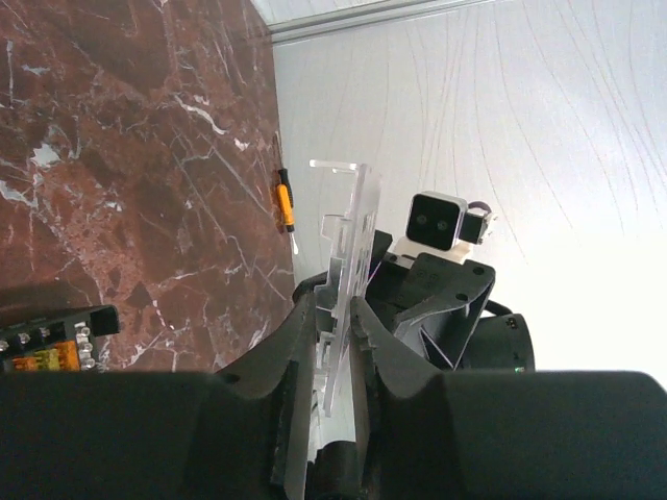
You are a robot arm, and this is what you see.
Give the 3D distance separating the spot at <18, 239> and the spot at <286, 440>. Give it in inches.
10.0

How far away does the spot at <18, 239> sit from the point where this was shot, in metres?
0.239

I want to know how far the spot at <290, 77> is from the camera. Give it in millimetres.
833

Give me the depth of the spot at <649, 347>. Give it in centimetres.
69.7

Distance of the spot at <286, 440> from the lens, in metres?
0.062

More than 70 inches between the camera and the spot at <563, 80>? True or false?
false

